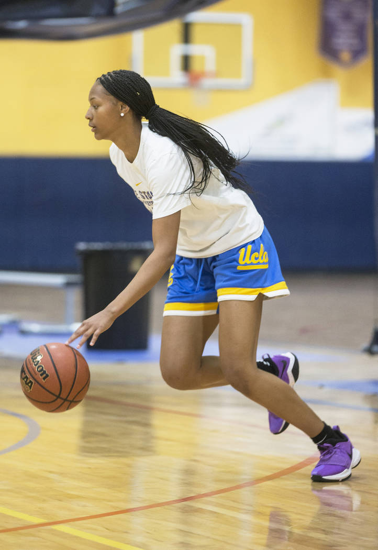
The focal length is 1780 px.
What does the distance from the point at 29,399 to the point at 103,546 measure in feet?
5.67

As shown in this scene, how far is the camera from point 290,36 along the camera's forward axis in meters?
34.7

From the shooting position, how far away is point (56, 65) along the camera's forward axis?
3234cm

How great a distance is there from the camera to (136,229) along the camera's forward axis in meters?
30.7

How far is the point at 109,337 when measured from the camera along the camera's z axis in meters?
15.7

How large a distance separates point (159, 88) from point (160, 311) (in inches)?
467

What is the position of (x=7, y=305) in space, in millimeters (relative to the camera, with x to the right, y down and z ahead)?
(-2428, 410, 23812)

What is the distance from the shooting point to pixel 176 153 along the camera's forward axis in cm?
714

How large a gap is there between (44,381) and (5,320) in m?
10.7

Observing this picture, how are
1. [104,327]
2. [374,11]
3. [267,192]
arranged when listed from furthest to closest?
[267,192] > [374,11] > [104,327]

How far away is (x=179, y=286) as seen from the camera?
7922 mm

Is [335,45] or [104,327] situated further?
[335,45]

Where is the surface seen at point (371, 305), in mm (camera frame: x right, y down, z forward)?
(2479, 415, 24109)

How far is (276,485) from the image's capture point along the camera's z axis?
24.8 feet

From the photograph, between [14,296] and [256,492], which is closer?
[256,492]

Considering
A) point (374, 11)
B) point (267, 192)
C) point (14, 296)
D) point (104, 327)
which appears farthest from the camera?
point (267, 192)

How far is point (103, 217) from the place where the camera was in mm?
30562

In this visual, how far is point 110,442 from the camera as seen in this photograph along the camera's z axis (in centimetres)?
912

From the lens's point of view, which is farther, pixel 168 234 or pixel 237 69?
pixel 237 69

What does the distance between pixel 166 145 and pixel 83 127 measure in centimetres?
2574

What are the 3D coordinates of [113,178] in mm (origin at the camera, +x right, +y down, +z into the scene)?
(-1289, -1637, 30328)

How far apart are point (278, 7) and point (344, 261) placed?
536 centimetres

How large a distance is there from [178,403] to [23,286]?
19357mm
